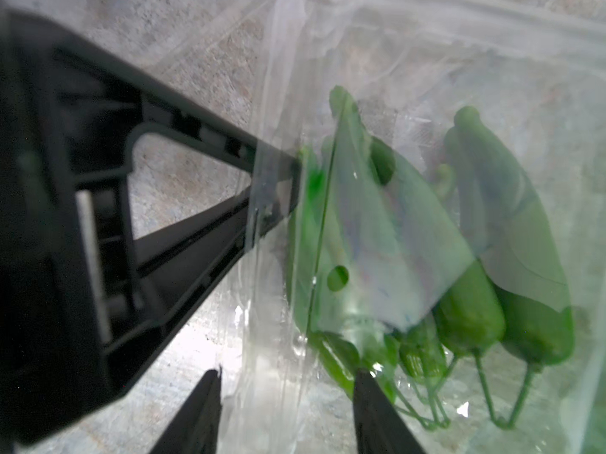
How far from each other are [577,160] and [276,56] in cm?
17.5

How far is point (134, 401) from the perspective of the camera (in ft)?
0.49

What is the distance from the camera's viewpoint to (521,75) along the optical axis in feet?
0.51

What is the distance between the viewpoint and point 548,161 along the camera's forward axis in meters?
0.16

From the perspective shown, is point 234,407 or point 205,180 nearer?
point 234,407

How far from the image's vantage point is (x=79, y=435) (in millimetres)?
148

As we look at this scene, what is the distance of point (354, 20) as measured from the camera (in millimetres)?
145

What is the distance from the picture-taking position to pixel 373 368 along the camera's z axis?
0.12m

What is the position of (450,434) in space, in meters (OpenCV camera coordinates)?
(0.087, 0.113, 0.172)

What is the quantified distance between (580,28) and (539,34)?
2.4 cm

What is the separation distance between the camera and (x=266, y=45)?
14.1 centimetres

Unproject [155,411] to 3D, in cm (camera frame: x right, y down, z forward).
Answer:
(-7.8, 9.1, 15.1)

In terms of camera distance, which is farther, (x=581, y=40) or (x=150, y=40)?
(x=581, y=40)

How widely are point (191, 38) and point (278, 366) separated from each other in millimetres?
161

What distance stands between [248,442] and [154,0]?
0.21 meters

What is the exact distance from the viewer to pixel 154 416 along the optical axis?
0.15 meters

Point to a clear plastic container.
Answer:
(564,69)

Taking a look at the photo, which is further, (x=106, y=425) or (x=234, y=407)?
(x=106, y=425)
